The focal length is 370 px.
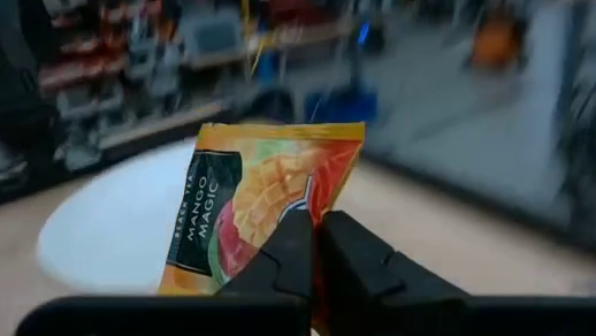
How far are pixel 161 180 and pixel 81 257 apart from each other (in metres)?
0.164

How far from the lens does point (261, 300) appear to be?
0.036 m

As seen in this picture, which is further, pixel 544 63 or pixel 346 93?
pixel 544 63

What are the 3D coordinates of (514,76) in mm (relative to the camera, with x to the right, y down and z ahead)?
(1889, -801, 3314)

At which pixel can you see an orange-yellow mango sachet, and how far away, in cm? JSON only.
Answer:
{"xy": [253, 216], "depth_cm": 12.0}

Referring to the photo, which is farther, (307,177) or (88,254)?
(88,254)

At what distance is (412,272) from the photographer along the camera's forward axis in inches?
2.68

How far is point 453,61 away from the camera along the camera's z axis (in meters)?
3.909

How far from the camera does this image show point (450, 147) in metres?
2.343

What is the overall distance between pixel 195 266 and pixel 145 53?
2119mm

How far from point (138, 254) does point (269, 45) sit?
215.5 centimetres

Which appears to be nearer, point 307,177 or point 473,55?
point 307,177

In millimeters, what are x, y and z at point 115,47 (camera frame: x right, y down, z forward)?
(-971, -638, 1902)

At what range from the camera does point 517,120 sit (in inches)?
100.54

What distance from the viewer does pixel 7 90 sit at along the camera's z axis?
1.589ft

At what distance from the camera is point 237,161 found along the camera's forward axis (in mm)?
132

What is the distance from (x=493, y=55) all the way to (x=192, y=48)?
2830 millimetres

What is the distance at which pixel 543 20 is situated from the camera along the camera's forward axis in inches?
144.87
